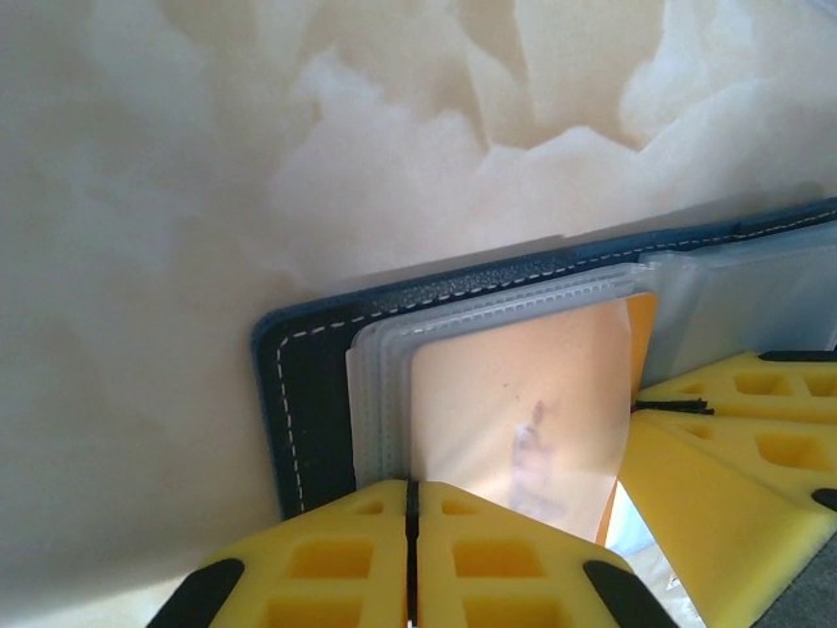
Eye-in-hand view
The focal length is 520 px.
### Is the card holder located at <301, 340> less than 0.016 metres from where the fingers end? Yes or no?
no

